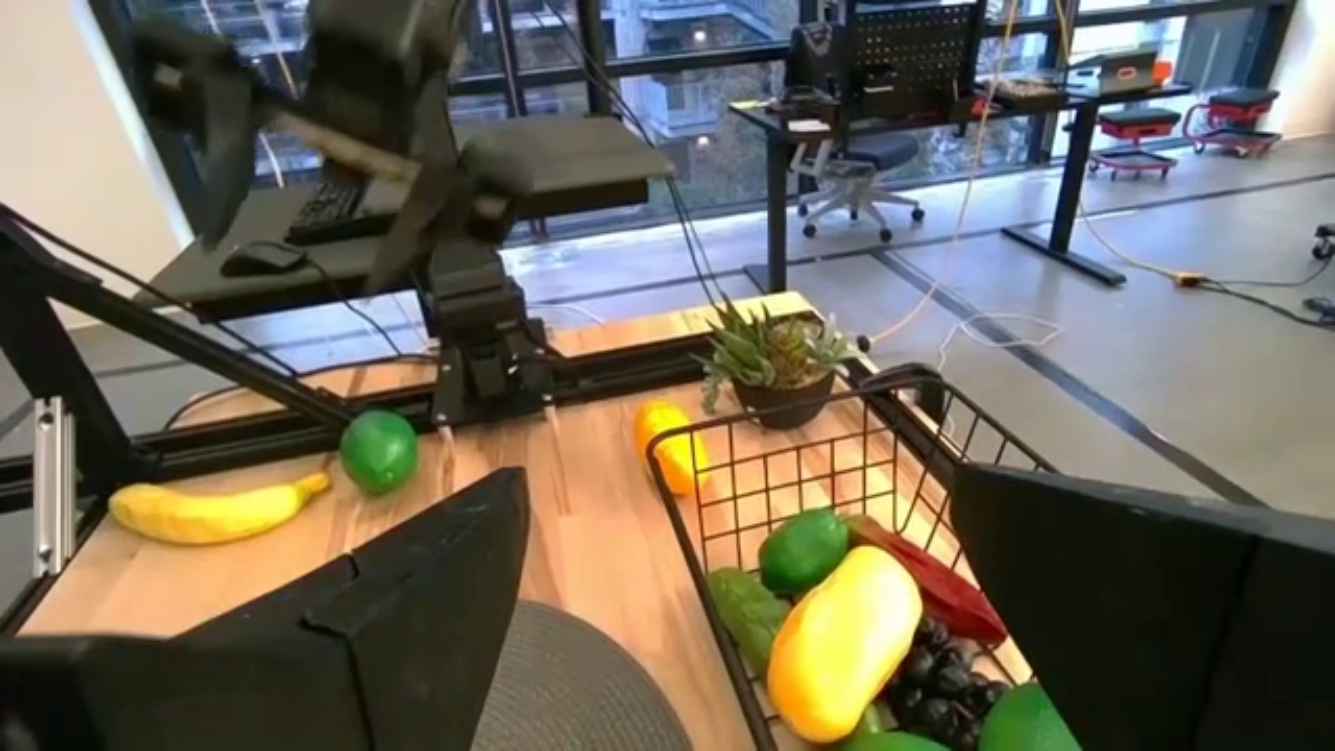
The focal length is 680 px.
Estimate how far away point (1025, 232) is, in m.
3.443
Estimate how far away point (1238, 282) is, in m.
2.799
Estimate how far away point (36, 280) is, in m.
0.542
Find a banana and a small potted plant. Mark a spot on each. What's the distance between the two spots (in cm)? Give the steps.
Banana: pixel (174, 518), depth ~ 56.2 cm
Small potted plant: pixel (777, 355), depth ~ 60.6 cm
Gap in the image plane ~ 53.2 cm
Depth gap = 60.6 - 56.2 = 4.4 cm
Total distance = sqrt(gap in the image plane**2 + depth gap**2) = sqrt(53.2**2 + 4.4**2) = 53.4 cm
